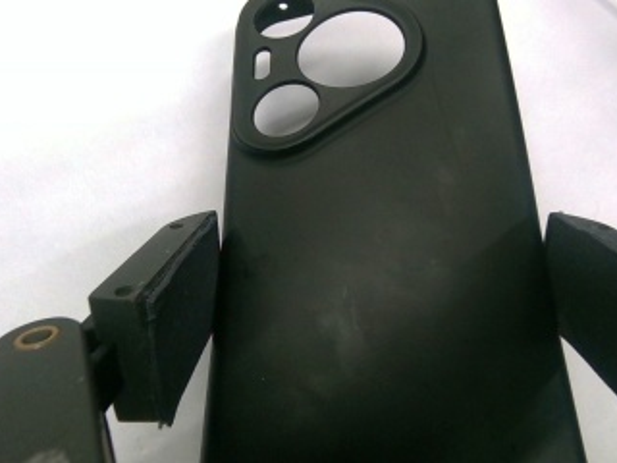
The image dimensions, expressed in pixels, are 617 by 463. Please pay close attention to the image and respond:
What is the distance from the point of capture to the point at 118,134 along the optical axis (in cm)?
14.2

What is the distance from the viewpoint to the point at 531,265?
84mm

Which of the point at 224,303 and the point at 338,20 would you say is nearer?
the point at 224,303

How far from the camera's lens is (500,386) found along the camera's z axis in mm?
79

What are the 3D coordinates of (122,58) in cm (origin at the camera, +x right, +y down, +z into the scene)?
(-6.6, -6.1, 15.3)

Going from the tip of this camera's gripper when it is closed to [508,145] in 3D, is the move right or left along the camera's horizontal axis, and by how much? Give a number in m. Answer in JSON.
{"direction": "right", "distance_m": 0.028}

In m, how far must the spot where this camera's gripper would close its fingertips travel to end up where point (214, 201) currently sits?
0.054

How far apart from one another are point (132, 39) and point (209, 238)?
10.5 centimetres

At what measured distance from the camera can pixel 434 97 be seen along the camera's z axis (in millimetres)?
100

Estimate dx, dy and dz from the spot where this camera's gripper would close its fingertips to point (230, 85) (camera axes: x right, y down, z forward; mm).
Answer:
(-45, -54, 41)

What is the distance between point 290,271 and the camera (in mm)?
95

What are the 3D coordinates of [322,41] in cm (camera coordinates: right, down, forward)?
(0.6, -7.3, 16.1)

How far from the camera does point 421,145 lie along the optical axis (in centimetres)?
9.6

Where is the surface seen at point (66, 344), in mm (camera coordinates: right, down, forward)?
(-35, 16, 63)

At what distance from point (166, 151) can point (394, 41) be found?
0.313 ft

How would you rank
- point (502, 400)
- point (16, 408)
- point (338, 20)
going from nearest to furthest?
point (16, 408) < point (502, 400) < point (338, 20)

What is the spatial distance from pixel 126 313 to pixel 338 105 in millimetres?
68

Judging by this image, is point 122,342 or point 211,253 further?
point 211,253

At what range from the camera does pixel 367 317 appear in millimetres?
88

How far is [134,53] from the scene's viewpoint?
0.154 m

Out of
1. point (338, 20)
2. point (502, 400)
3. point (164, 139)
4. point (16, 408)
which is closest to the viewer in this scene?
point (16, 408)

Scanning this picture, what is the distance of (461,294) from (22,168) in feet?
0.444

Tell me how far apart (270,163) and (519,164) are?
5.8cm

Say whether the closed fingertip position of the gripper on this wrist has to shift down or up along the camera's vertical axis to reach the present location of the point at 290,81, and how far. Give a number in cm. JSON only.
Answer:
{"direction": "up", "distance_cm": 4.2}

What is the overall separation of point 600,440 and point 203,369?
4.43 inches

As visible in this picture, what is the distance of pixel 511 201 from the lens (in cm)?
8.8

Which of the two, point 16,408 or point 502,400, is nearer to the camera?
point 16,408
